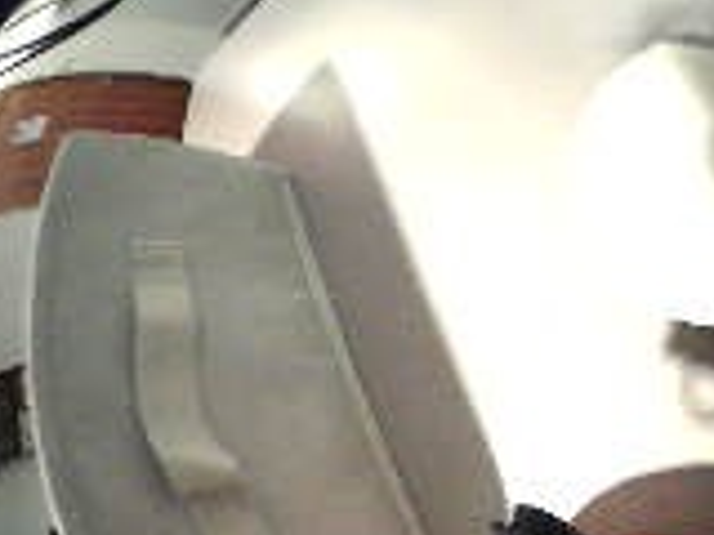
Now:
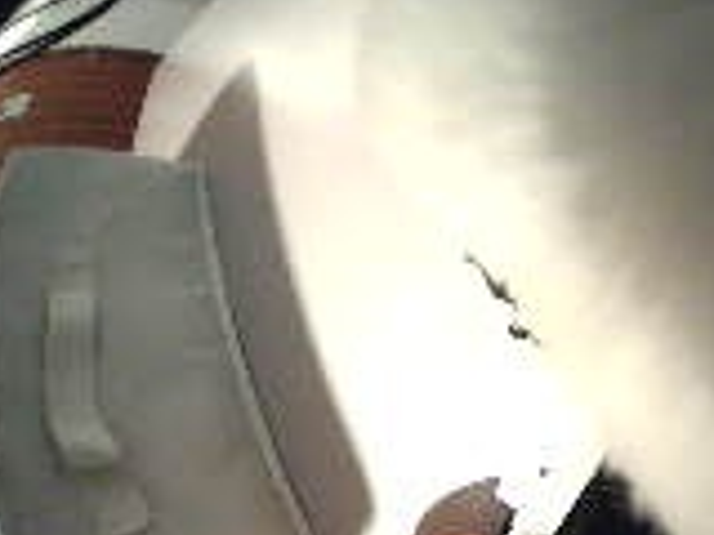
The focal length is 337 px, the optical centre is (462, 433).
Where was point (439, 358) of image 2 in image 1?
[606, 362]
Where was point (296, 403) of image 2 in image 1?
[423, 414]
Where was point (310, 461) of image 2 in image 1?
[437, 474]
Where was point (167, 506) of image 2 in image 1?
[288, 531]
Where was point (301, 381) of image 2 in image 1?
[430, 390]
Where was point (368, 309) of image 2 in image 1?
[520, 313]
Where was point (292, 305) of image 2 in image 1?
[418, 310]
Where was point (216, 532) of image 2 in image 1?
out of view
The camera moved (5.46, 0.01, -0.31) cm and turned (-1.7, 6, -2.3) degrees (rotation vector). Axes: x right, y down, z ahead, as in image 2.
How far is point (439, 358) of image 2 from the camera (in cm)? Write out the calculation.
Same point in image 1: (606, 362)
Lens distortion: too large to triangulate
Estimated depth ~ 13.5 cm
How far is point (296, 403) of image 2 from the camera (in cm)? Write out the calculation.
Same point in image 1: (423, 414)
Lens distortion: too large to triangulate
Estimated depth ~ 17.8 cm
